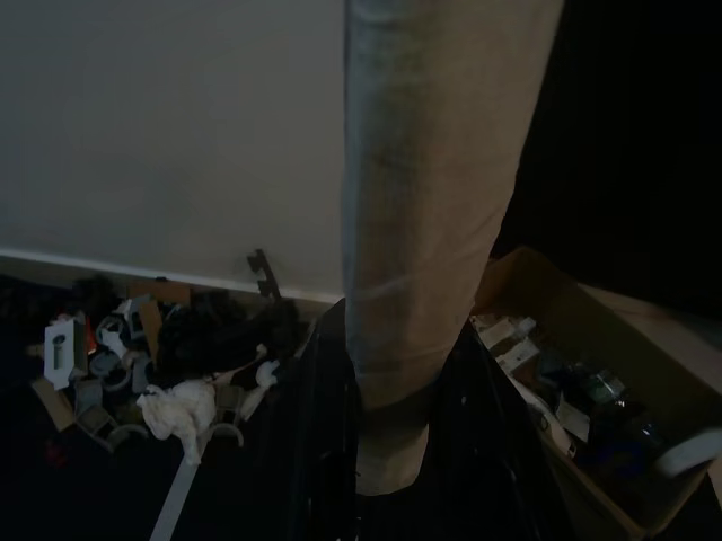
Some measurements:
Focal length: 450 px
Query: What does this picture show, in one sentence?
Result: It shows a dimly lit view of a long pale object in front of a pale wall, with a pile of assorted small items on the left and an open cardboard box of things on the right.
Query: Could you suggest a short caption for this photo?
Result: Pale column between clutter and a cardboard box
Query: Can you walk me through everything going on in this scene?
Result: In a dim room, a pale, cloth-like column hangs down the middle of the view, ending between dark shapes that look like part of a gripper. On the left, a jumble of grey, white and brown odds and ends lies on the dark floor near a pale wall. On the right, an open cardboard box holds a mix of small items, some of them white and some clear.
Query: what's the real distance the point at 434,224 to the surface at 675,485
Use inches. Format: JSON
Result: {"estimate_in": 20.7}
